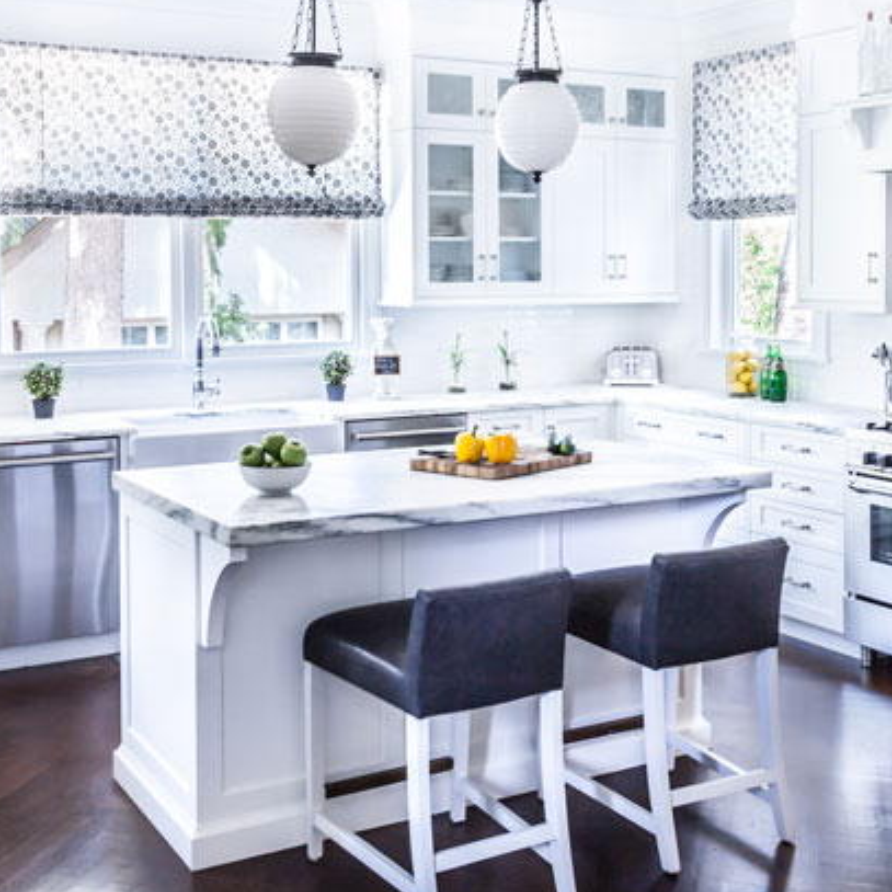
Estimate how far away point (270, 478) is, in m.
3.58
